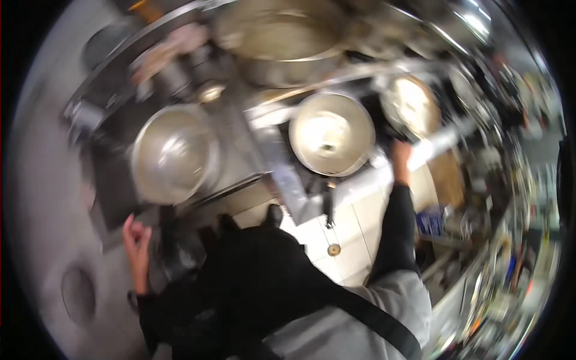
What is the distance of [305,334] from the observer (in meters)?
0.148

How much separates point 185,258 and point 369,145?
1223 millimetres

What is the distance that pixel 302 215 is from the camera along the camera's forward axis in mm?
666

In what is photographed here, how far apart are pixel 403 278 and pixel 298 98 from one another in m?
0.635

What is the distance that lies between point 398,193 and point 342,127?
0.312m

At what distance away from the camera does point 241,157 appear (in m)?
0.578

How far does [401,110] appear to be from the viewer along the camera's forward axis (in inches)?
23.28

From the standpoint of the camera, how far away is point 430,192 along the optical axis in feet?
4.853

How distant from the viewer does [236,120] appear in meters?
0.560

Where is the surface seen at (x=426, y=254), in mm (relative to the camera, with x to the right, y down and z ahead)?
(1305, 685, 1306)

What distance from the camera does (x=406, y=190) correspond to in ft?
1.444

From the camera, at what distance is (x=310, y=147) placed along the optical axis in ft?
2.247

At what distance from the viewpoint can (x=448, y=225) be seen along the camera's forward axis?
1.095 metres

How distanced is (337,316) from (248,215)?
1.358m

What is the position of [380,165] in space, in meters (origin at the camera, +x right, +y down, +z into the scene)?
(0.373, -0.070, 0.691)

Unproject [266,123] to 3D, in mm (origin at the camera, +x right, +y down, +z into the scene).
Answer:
(-89, -230, 691)
